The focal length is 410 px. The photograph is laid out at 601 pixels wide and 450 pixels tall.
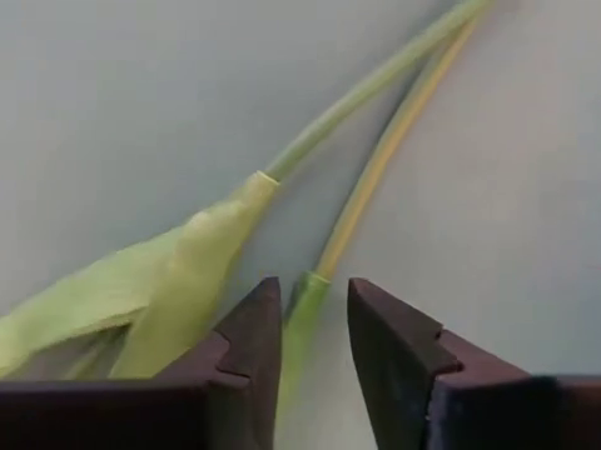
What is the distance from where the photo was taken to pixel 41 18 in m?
0.088

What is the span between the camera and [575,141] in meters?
0.111

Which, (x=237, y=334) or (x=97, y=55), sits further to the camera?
(x=97, y=55)

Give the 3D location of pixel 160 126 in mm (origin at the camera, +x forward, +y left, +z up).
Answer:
(97, 34, 24)

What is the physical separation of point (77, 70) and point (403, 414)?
0.100 metres

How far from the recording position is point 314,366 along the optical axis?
112mm

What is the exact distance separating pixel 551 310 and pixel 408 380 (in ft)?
0.248

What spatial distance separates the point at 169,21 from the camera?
0.301ft

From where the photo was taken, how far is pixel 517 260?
11.6 centimetres

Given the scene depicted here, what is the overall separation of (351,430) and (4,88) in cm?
12.7

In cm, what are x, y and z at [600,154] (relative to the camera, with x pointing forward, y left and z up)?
(11.2, -8.1, 1.9)

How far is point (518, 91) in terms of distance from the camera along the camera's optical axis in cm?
10.6

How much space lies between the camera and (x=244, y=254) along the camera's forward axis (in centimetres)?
10.2

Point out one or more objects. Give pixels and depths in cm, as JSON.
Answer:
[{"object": "pale green leaf", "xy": [89, 306], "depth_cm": 9.7}, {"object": "thin green stem", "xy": [302, 319], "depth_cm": 10.6}]

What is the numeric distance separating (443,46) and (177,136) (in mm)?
69

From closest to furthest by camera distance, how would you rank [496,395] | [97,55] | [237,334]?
[496,395], [237,334], [97,55]

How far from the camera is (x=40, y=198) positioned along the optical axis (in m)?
0.097

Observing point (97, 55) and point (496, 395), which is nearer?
point (496, 395)
